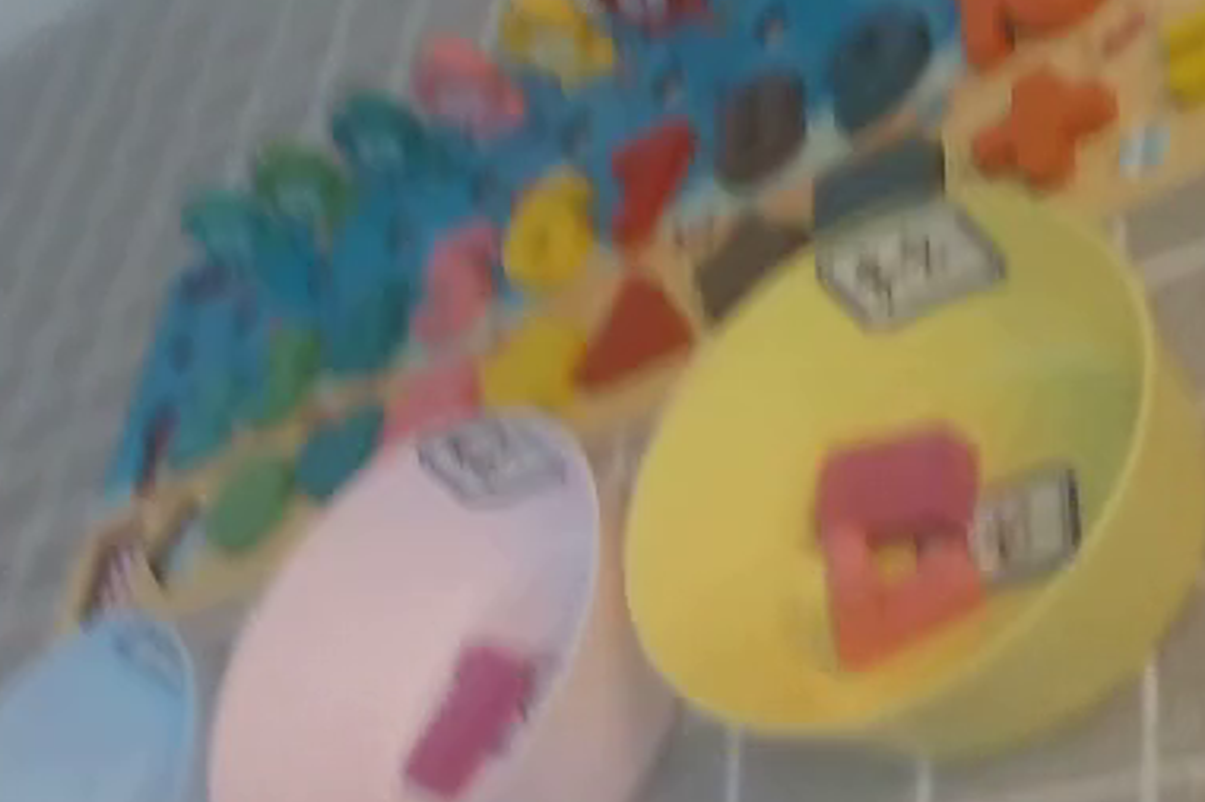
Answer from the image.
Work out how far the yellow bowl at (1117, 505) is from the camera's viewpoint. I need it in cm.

Approximately 31.1 centimeters.

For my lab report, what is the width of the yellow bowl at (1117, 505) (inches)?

About 4.6 inches across.

